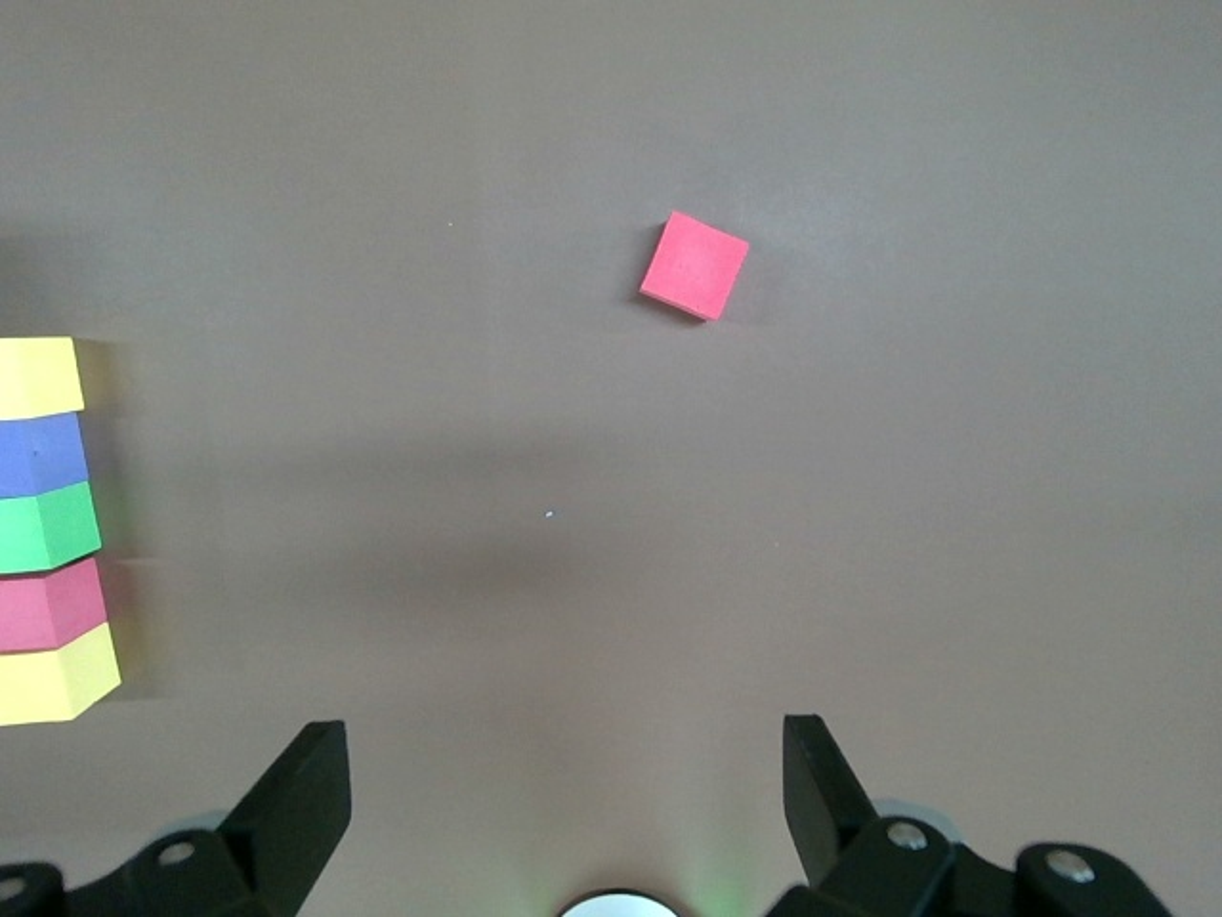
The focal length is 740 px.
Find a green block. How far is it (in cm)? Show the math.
Pixel: (48, 530)
Endpoints: (38, 498), (53, 569)
Apparent size = sqrt((53 - 38)^2 + (569 - 498)^2) = 73 px
Actual size ≈ 5.8 cm
Distance = focal length * actual size / apparent size = 740 * 5.8 / 73 = 58.8 cm
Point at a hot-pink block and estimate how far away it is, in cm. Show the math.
Pixel: (58, 606)
Endpoints: (41, 576), (57, 649)
Apparent size = sqrt((57 - 41)^2 + (649 - 576)^2) = 75 px
Actual size ≈ 6.1 cm
Distance = focal length * actual size / apparent size = 740 * 6.1 / 75 = 60.2 cm
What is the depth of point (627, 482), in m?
0.622
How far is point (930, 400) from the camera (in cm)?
60.9
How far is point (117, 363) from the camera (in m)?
0.605
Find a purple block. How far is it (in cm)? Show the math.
Pixel: (41, 449)
Endpoints: (36, 418), (44, 491)
Apparent size = sqrt((44 - 36)^2 + (491 - 418)^2) = 73 px
Actual size ≈ 5.6 cm
Distance = focal length * actual size / apparent size = 740 * 5.6 / 73 = 56.8 cm
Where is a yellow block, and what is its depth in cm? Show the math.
Pixel: (52, 686)
Endpoints: (47, 651), (68, 719)
Apparent size = sqrt((68 - 47)^2 + (719 - 651)^2) = 71 px
Actual size ≈ 5.9 cm
Distance = focal length * actual size / apparent size = 740 * 5.9 / 71 = 61.5 cm
